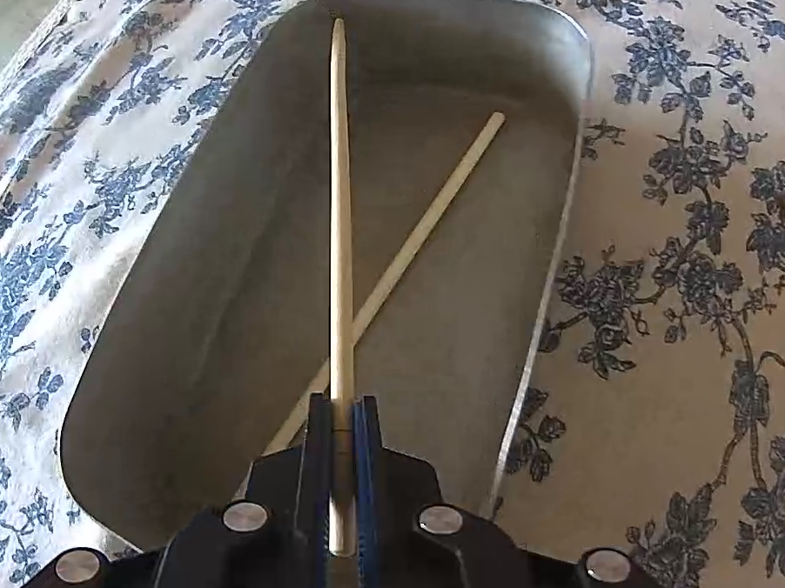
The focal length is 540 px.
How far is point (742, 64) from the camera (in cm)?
19.2
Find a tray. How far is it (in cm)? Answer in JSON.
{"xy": [216, 329], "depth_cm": 20.3}
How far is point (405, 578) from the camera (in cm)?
7.0
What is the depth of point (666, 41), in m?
0.209
